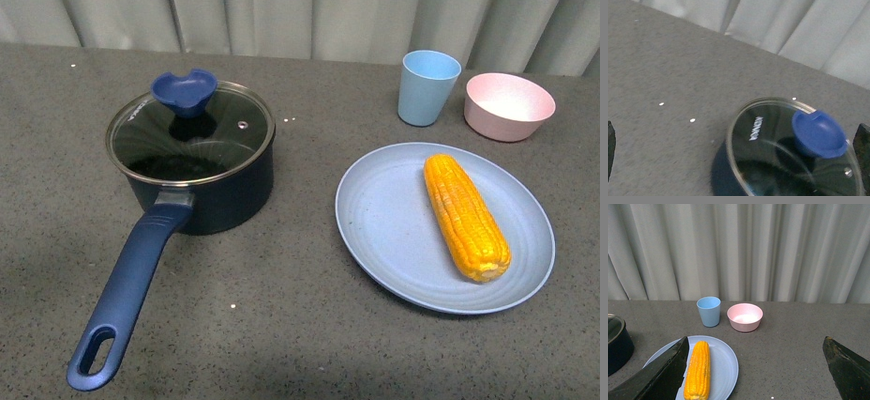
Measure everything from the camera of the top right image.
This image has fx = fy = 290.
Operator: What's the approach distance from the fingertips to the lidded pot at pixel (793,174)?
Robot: 5.4 inches
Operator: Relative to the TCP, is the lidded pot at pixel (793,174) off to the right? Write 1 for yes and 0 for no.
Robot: 1
